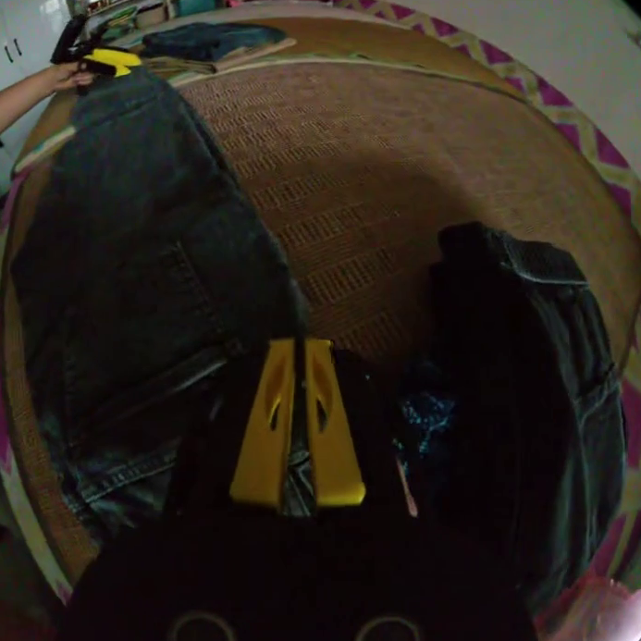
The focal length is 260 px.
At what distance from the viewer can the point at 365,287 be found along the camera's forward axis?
0.301 metres

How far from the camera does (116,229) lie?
27.9 cm

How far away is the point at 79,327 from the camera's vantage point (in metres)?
0.226

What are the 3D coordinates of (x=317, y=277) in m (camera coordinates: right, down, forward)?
(-0.003, -0.050, 0.297)

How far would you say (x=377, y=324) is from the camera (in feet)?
0.943

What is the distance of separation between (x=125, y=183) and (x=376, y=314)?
0.426 meters

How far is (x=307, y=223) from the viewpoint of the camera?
0.322 meters

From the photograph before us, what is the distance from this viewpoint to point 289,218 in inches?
12.62

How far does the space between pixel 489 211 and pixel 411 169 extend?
157mm

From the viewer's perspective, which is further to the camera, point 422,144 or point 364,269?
point 422,144

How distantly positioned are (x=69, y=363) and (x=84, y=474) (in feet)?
0.420

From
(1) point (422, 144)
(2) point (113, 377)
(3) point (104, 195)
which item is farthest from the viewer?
(1) point (422, 144)

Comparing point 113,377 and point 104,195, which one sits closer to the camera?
point 113,377

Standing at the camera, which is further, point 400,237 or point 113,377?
point 400,237

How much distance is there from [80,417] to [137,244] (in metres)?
0.217

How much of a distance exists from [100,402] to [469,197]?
60.7 cm

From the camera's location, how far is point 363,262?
313 mm

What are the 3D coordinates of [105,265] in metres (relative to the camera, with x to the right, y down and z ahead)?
(-0.270, -0.075, 0.258)

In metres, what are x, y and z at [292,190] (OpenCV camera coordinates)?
(-0.036, -0.182, 0.339)

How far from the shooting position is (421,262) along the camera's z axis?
1.070 feet

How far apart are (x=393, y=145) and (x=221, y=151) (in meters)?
0.300

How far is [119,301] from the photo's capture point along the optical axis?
24.3 cm

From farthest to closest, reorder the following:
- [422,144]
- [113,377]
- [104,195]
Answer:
[422,144] > [104,195] > [113,377]
